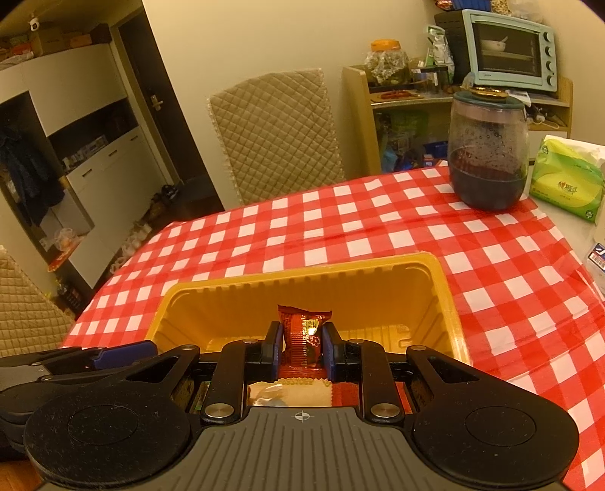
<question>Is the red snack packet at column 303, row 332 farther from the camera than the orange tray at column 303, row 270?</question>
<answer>no</answer>
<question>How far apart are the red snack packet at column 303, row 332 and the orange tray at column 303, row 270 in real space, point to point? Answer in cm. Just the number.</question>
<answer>11.9</answer>
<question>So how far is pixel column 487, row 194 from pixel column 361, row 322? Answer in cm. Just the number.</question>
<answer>25.1</answer>
